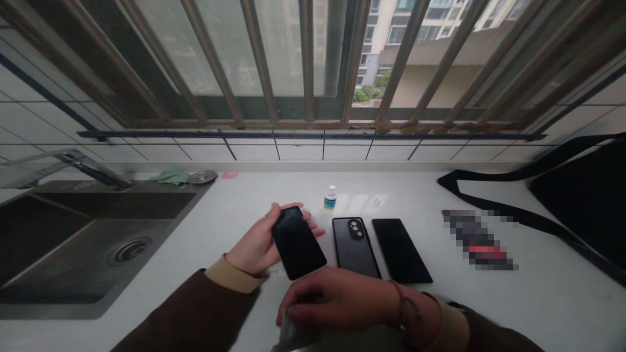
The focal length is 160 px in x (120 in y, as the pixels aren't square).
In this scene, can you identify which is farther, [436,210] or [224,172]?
[224,172]

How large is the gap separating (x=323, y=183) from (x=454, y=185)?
1.414 feet

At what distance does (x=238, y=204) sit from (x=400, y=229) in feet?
1.69

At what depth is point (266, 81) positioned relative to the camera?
364mm

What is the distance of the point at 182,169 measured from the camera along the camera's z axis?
52.3 cm

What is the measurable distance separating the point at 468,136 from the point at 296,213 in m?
0.58

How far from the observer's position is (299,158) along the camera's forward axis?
1.766 ft

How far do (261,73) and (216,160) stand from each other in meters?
0.37

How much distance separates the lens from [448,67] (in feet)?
1.13

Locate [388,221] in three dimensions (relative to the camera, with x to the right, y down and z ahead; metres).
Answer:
(0.177, 0.150, 0.391)

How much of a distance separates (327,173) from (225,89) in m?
0.40

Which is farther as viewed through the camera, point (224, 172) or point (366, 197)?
point (224, 172)

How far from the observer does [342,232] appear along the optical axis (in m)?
0.37

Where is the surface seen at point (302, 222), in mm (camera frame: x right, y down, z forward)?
(-29, 115, 296)

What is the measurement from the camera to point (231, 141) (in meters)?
0.48

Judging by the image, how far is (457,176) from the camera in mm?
538

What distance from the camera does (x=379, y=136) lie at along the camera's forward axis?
0.47m

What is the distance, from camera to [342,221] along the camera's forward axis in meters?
0.39

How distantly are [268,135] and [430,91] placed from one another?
0.44 meters

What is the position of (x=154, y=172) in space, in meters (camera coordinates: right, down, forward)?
(-0.527, -0.020, 0.508)
